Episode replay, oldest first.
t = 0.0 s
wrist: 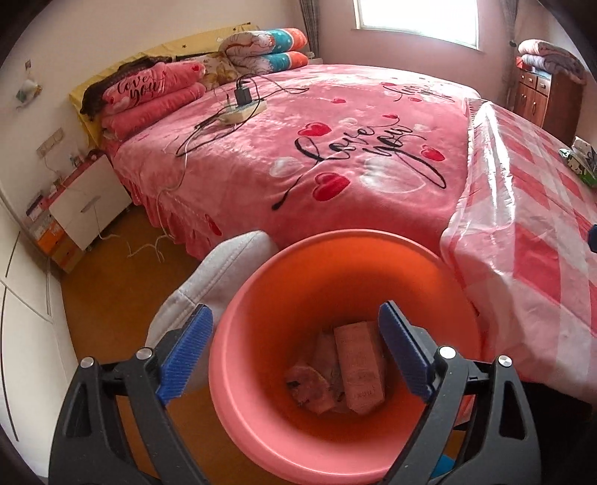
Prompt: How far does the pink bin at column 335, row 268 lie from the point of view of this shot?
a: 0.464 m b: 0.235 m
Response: b

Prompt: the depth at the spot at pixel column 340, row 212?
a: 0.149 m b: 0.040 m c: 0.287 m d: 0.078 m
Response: c

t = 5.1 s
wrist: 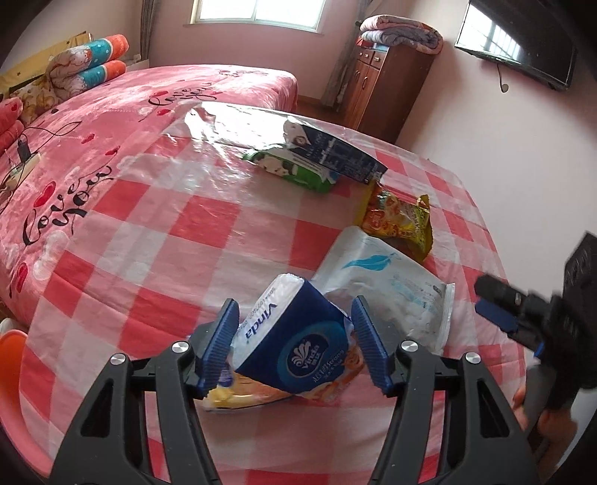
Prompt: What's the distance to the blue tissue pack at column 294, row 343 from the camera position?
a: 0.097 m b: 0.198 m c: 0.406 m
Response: a

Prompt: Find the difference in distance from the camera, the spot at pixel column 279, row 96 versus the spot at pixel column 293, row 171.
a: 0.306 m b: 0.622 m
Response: b

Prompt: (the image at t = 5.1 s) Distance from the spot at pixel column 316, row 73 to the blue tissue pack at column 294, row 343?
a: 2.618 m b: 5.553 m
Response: a

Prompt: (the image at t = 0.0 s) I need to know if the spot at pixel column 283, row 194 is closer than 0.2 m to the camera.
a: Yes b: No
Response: b

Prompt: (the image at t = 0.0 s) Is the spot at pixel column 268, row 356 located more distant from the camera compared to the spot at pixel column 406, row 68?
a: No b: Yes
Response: a

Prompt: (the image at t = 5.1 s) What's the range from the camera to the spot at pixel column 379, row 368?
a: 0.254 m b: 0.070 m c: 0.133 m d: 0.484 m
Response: b

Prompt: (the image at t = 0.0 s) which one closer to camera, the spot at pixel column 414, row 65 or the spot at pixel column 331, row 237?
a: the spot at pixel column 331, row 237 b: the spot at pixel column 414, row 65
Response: a

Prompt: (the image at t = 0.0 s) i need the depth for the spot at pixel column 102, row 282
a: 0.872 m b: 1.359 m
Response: a

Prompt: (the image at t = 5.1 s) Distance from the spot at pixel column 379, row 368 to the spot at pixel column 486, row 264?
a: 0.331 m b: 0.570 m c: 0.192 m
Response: a

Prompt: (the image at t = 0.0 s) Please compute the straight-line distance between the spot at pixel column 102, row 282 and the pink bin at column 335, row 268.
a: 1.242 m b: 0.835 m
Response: a

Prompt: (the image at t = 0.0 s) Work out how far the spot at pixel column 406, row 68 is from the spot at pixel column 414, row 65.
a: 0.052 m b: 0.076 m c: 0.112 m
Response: c

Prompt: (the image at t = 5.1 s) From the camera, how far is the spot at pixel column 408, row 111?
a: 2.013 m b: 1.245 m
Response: b

